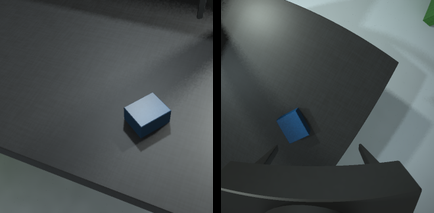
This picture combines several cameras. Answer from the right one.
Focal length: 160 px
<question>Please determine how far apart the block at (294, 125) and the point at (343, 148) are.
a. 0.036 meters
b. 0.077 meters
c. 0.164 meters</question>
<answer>c</answer>
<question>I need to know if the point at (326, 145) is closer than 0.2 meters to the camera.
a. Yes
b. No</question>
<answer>b</answer>
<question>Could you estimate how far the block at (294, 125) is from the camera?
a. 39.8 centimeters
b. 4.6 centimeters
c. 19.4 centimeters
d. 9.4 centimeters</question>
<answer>a</answer>
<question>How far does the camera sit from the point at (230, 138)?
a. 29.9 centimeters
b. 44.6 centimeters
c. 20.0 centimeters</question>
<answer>b</answer>
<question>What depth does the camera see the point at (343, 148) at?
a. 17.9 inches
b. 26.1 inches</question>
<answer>a</answer>
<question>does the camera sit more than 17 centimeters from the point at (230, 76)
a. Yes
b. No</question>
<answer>a</answer>
